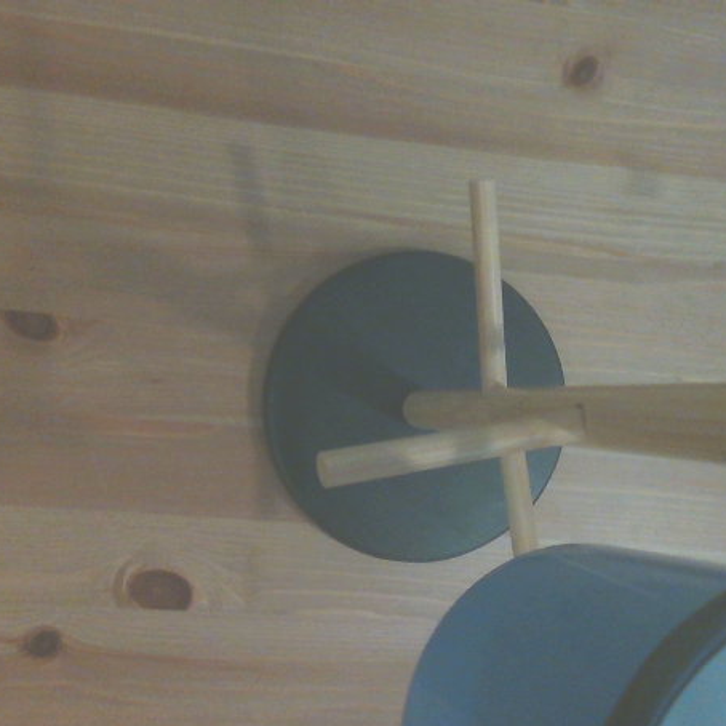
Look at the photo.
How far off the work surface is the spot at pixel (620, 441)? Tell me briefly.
Relative to the work surface, the height of the spot at pixel (620, 441) is 0.24 meters.
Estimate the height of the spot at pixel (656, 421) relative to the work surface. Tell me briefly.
The spot at pixel (656, 421) is 0.26 meters above the work surface.
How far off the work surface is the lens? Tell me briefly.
The lens's height over the work surface is 0.48 meters.
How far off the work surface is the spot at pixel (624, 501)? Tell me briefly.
Relative to the work surface, the height of the spot at pixel (624, 501) is 0.00 meters.
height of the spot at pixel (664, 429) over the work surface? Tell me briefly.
Measured up from the work surface, the spot at pixel (664, 429) is at 0.26 meters.
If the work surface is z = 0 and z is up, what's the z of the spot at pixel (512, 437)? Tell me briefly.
The spot at pixel (512, 437) is 0.22 meters above the work surface.
